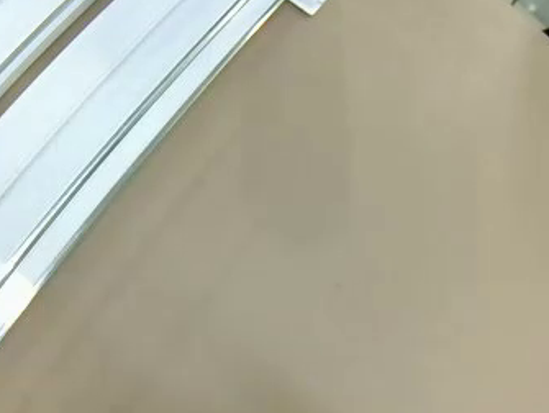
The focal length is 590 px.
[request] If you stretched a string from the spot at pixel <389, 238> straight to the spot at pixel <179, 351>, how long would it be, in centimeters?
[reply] 11.4cm.
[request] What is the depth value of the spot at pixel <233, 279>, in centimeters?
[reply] 26.4cm.
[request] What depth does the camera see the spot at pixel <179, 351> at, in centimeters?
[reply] 25.0cm.
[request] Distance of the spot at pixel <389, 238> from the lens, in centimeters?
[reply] 28.7cm.
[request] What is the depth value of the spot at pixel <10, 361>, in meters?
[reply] 0.232m.
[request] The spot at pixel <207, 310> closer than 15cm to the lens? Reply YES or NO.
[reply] NO.
